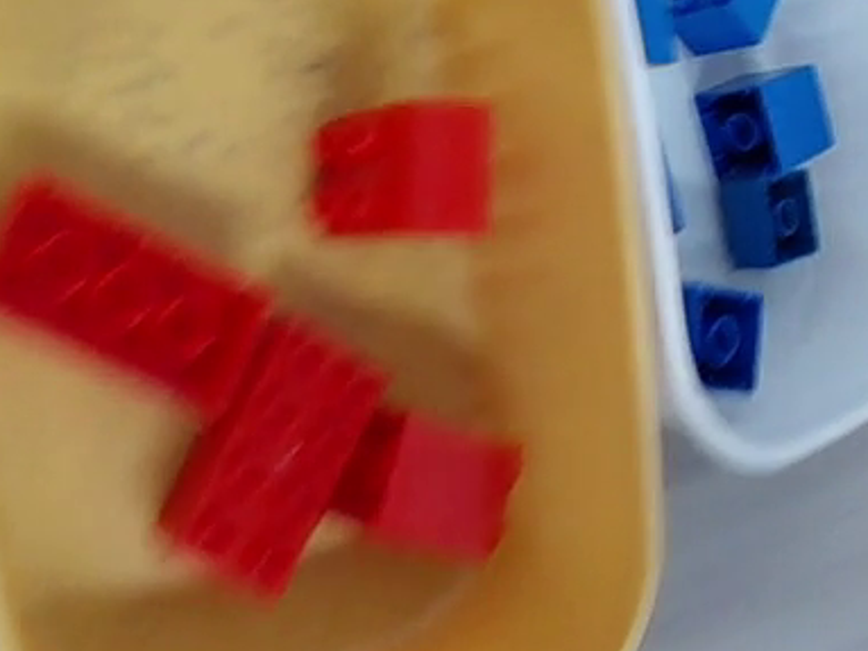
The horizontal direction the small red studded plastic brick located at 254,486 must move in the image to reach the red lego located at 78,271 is left.
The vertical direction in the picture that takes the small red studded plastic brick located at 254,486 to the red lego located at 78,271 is up.
